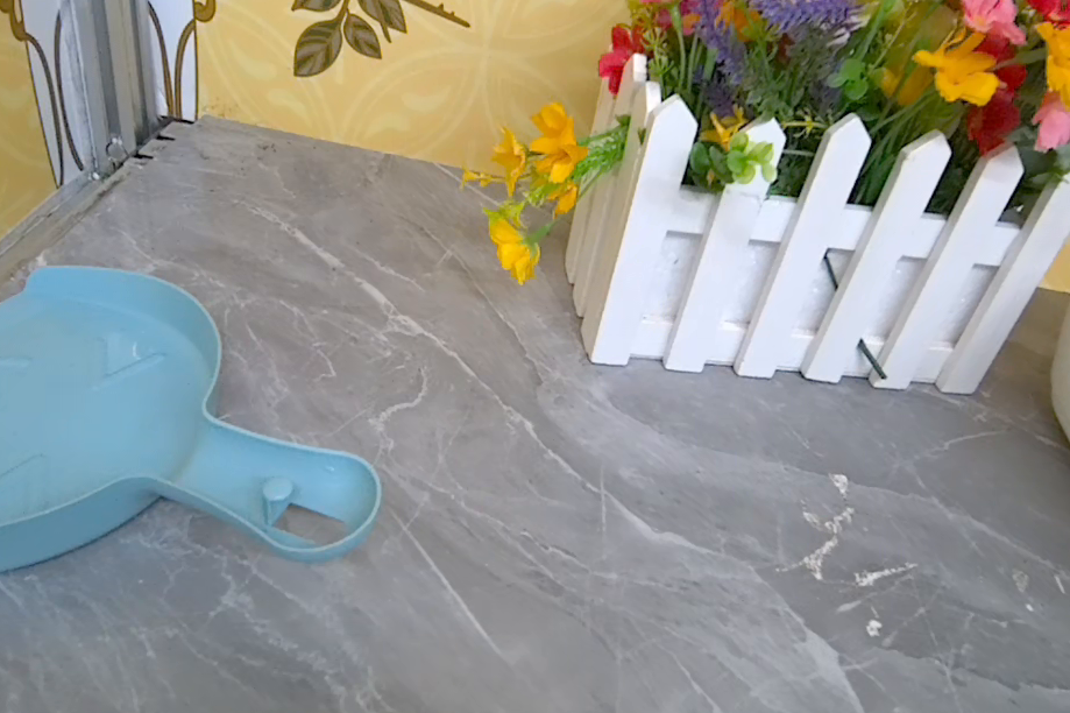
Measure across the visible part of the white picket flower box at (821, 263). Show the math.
Real size ≈ 11.9 cm
Opposite edges: (798, 370), (854, 116)
Size in the image = √((854 − 798)² + (370 − 116)²) = 260 px
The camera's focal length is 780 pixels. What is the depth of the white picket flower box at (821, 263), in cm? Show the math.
Depth = focal length × real size ÷ size in the image = 780 × 11.9 ÷ 260 = 35.7 cm
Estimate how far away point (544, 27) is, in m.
0.48
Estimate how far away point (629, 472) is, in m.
0.31
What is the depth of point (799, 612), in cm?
27.1
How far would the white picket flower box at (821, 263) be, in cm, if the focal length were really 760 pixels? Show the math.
Depth = focal length × real size ÷ size in the image = 760 × 11.9 ÷ 260 = 34.8 cm
